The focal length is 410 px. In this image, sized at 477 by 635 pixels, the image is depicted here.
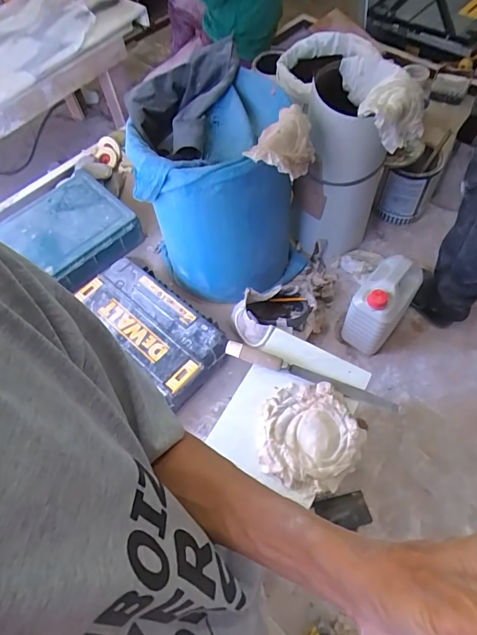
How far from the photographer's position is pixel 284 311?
1161 millimetres

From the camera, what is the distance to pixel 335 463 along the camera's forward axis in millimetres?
672

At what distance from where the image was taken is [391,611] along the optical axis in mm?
212

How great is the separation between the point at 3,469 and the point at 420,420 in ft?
3.42

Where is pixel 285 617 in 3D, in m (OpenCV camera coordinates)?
(0.097, 0.615, 0.848)

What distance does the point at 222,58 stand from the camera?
995 mm

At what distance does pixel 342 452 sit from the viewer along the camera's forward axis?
67.5cm

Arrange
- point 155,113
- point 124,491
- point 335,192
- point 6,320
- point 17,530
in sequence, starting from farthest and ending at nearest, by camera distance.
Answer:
point 335,192
point 155,113
point 124,491
point 6,320
point 17,530

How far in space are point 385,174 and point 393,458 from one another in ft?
2.74

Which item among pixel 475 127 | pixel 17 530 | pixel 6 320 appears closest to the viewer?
pixel 17 530

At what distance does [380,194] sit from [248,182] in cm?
66.4

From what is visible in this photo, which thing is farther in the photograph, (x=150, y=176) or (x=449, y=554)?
(x=150, y=176)

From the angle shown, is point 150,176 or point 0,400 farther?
point 150,176

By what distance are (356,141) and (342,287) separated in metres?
0.43

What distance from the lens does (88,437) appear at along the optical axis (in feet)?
0.78

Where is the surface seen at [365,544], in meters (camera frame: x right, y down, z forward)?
(0.076, 0.135, 0.246)

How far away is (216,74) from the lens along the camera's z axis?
1003 mm

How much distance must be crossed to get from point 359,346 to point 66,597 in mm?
1000

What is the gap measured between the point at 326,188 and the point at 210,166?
372mm

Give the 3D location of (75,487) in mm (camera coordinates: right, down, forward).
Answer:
(-84, 88, 214)

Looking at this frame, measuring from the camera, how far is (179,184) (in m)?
0.84

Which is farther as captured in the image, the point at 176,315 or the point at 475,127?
the point at 475,127

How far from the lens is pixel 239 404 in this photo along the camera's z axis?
746 mm
